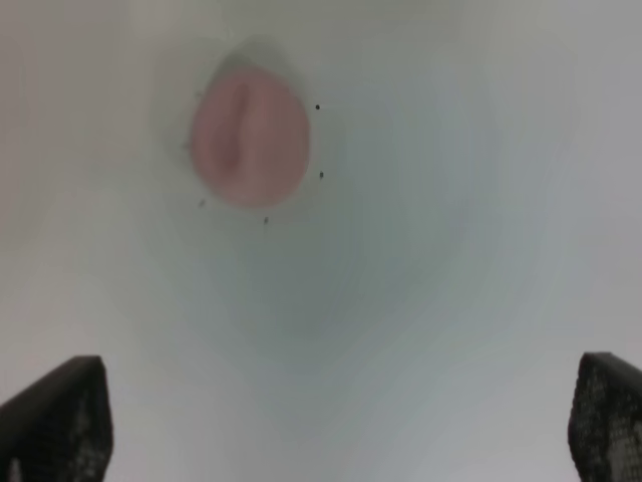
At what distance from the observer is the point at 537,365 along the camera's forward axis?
12.29 inches

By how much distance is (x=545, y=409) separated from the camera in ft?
1.015

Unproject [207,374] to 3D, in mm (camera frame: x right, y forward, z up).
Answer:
(-57, 309, -66)

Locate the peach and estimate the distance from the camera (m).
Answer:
(252, 137), 0.321 m

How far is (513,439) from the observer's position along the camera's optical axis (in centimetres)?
30.8

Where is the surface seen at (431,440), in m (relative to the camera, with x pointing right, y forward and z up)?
(0.057, 0.307, -0.098)

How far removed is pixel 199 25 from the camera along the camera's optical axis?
33.4 centimetres

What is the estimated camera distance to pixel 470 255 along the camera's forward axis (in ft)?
1.045

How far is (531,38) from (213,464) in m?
0.281

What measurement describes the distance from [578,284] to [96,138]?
265mm

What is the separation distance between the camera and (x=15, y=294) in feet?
1.027

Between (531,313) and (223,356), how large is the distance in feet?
0.527

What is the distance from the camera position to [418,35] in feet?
1.098

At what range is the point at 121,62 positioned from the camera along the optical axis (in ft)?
1.084

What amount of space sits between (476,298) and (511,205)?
0.175 ft
